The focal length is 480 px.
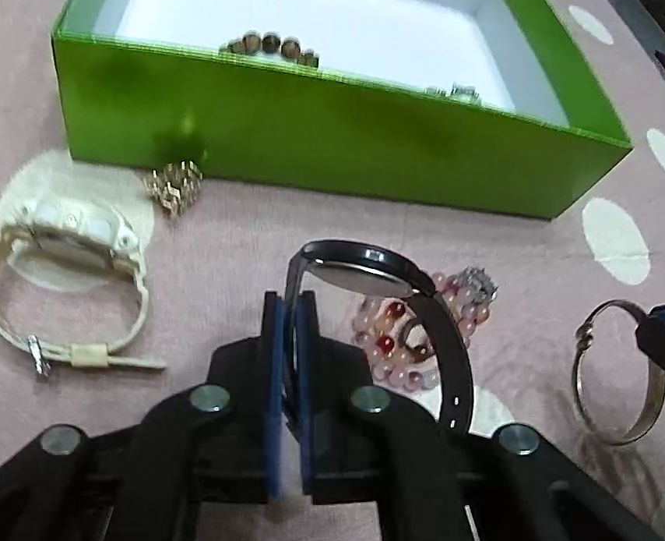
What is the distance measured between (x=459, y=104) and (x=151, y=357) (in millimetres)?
154

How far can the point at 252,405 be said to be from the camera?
80 millimetres

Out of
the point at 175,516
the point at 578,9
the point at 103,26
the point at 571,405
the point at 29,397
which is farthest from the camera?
the point at 578,9

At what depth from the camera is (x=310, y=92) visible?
0.165 m

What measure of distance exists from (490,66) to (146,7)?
250 millimetres

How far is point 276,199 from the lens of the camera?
0.218 metres

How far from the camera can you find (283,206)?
0.714 feet

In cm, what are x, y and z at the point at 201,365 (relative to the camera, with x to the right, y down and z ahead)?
(-4.9, 3.7, 17.7)

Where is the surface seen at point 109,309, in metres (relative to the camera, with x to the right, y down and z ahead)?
(-0.086, 0.018, 0.172)

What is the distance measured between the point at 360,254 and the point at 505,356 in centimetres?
13.5

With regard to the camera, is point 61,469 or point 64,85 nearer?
point 61,469

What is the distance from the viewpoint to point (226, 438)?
0.074m

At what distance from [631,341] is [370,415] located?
0.258m

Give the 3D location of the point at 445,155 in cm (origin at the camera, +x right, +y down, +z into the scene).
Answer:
(5.1, -5.0, 20.6)

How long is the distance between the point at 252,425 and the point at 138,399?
10.6 cm

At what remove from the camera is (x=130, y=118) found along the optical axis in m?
0.170

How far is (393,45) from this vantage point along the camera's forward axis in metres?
0.295

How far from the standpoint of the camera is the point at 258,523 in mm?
158

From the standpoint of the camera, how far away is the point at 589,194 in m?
0.303

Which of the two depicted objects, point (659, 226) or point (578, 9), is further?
point (578, 9)

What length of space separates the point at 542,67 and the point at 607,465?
9.85 inches

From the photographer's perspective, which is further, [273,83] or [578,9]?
[578,9]

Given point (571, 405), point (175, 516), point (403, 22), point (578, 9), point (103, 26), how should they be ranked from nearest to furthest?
point (175, 516) → point (103, 26) → point (571, 405) → point (403, 22) → point (578, 9)
